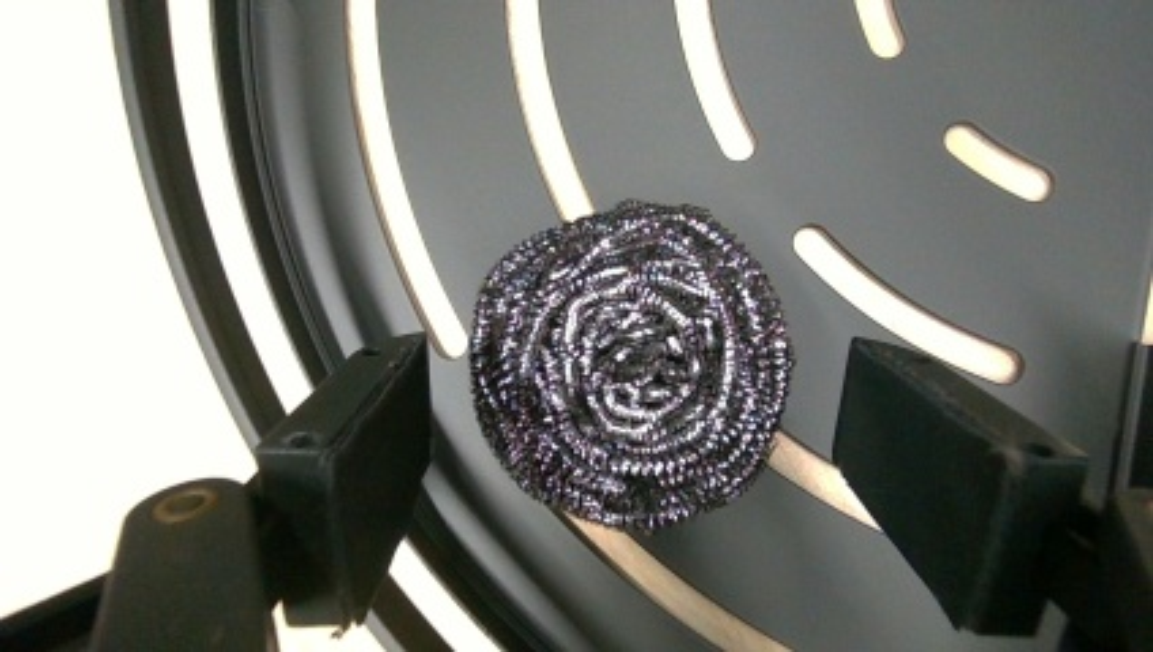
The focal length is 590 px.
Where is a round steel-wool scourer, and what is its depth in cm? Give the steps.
Position in the image: (629, 354)
Edges: (479, 423), (781, 315)
Size in the image = sqrt((781 - 479)^2 + (423 - 315)^2) = 321 px
Actual size: about 5.6 cm
Depth = focal length * actual size / size in the image = 590 * 5.6 / 321 = 10.3 cm
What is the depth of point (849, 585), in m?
0.132
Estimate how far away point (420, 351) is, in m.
0.094
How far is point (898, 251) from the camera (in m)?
0.134
